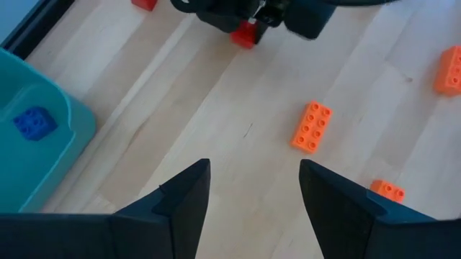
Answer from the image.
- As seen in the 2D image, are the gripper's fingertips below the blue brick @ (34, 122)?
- yes
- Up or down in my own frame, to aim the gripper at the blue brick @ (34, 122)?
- down
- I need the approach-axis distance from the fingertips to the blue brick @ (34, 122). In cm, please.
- 17.7 cm
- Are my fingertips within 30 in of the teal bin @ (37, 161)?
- yes
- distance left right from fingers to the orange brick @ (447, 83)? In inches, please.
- right by 11.3 in
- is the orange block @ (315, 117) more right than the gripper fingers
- yes
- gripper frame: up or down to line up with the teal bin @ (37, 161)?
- down
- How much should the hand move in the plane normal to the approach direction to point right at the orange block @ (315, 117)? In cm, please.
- right by 9.9 cm / down by 3.2 cm
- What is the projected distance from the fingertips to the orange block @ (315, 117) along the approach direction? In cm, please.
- 20.0 cm
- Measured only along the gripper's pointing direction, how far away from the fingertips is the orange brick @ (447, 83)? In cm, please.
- 22.9 cm
